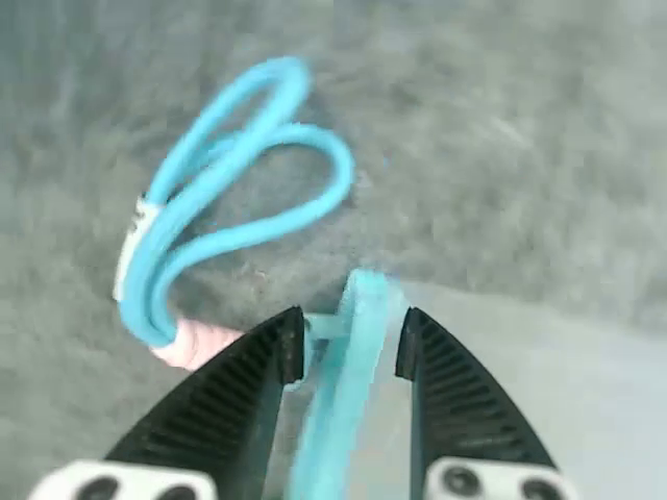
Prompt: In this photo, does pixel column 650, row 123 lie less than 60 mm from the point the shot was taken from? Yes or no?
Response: No.

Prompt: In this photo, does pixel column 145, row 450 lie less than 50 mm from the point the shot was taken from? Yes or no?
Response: No.

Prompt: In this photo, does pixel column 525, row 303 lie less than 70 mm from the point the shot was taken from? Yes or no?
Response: No.

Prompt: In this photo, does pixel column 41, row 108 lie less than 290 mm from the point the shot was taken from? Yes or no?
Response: Yes.

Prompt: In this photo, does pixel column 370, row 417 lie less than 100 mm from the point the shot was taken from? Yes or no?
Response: No.

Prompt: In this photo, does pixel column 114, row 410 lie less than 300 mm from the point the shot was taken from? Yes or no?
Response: Yes.

